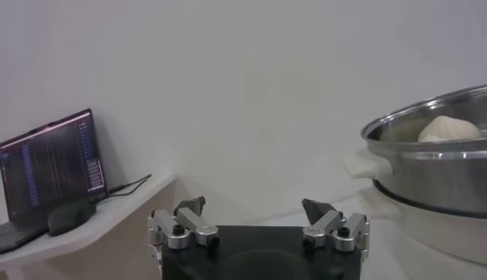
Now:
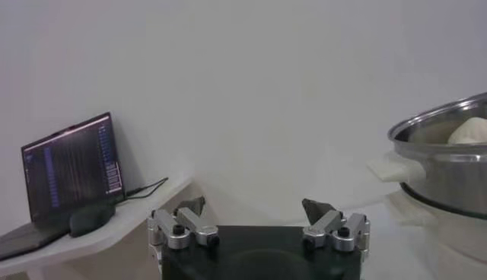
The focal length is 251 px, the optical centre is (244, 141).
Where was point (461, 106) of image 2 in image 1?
[429, 105]
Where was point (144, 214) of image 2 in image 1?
[126, 212]
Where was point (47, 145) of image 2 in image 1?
[25, 142]
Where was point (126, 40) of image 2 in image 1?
[107, 35]
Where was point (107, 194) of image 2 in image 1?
[89, 192]
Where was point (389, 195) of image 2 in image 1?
[361, 191]
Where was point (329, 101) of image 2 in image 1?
[310, 99]
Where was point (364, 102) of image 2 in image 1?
[344, 100]
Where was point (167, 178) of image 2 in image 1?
[151, 175]
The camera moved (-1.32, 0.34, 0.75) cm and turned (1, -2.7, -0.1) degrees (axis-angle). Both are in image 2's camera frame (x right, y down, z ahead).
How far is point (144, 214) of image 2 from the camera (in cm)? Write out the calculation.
Match in image 1: (126, 212)
Lens distortion: small
Corrected for the turn = (126, 212) rotated by (-1, 2.7, 0.1) degrees = (139, 215)
Shift in x = 139 - 144 = -5 px, too small to triangulate
Depth ~ 47.4 cm
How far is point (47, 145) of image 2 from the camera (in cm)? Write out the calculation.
Match in image 1: (25, 142)
Lens distortion: small
Corrected for the turn = (25, 142) rotated by (-1, 2.7, 0.1) degrees = (45, 146)
Shift in x = 45 - 47 = -2 px, too small to triangulate
Depth ~ 76.5 cm
